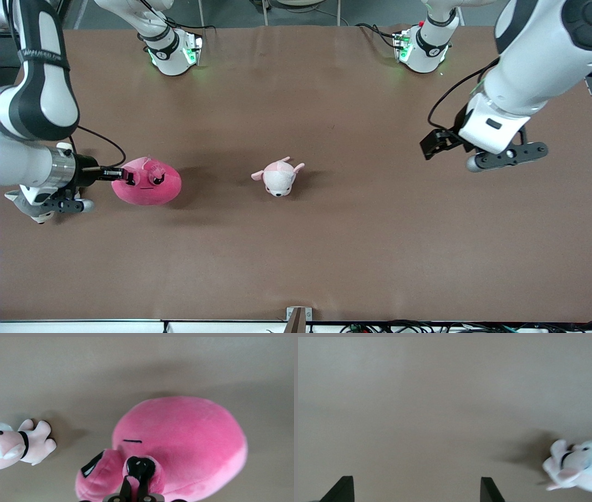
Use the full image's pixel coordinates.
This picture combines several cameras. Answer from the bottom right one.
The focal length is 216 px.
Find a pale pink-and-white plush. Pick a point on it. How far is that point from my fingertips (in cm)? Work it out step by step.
Where the fingertips would meet: at (417, 489), depth ≈ 16.4 cm
Pale pink-and-white plush: at (580, 466), depth ≈ 45.1 cm
Ahead = object depth − fingertip depth = 45.1 − 16.4 = 28.7 cm
Right of the fingertips ≈ 32.7 cm
Down from the fingertips ≈ 6.0 cm
Total distance = √(ahead² + right² + down²) = √(28.7² + 32.7² + 6.0²) = 43.9 cm
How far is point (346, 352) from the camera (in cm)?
56.6
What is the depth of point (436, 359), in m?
0.57
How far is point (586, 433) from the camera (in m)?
0.59
